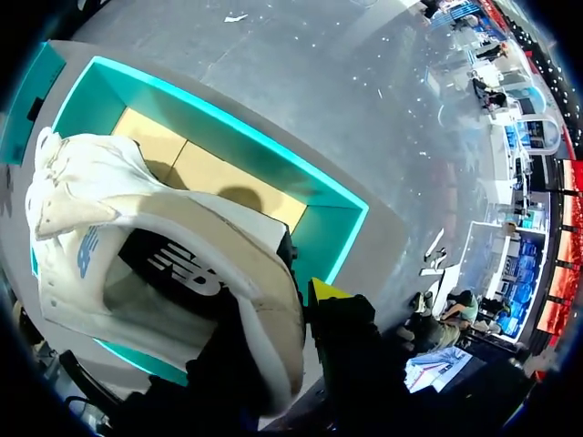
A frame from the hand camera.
**Question:** Given the surface at [364, 194] and the surface at [436, 278], return the one farther from the camera.
**Answer:** the surface at [436, 278]

**Question:** Estimate the real-world distance between the surface at [393, 61] and the surface at [364, 194].
**Answer:** about 2.19 meters

**Question:** How far apart, point to point, are the surface at [436, 278] and the surface at [439, 252]?
**Answer:** about 0.38 meters

